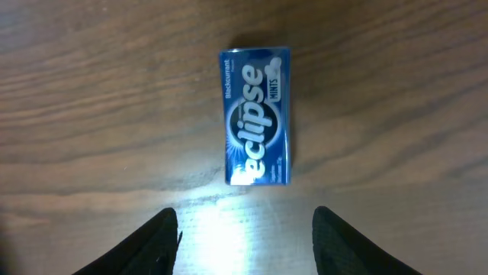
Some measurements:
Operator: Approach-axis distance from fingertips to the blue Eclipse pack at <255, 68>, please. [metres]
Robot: 0.063 metres.
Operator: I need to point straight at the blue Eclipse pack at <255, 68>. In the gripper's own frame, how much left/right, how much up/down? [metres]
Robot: Right 0.007 metres, up 0.049 metres.
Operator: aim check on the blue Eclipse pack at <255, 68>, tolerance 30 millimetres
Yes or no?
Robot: No.
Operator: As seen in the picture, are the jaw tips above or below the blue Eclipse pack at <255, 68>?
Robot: Below.
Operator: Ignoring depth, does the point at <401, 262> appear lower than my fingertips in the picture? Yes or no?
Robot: Yes.
